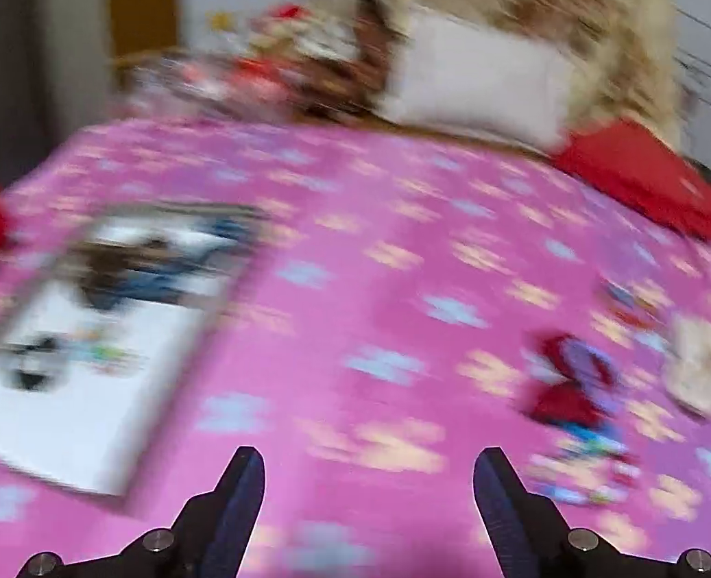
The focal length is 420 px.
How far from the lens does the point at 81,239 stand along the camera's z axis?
1.364 feet

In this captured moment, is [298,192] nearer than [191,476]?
No

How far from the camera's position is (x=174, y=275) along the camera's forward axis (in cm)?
38.2

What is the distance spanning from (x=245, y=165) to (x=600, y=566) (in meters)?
0.647

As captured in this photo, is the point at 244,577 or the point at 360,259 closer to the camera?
the point at 244,577

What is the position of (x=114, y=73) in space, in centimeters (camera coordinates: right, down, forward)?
(-86.3, -81.7, 121.6)

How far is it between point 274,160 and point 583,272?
466 mm

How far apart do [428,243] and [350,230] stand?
0.284ft

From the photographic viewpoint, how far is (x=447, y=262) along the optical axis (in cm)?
42.7

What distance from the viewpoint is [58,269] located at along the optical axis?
0.387 meters

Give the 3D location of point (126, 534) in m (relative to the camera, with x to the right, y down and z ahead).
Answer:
(-0.142, 0.144, 0.198)

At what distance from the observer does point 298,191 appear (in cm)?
54.2

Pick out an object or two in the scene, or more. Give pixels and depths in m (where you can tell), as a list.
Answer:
- small bead bracelet (630,295)
- white scrunchie (702,367): 0.287 m

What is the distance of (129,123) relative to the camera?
808mm

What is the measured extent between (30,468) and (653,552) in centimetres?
44.5

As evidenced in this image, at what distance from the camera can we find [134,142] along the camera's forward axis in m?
0.724

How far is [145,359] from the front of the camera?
0.308m

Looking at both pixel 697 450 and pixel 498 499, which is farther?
pixel 697 450
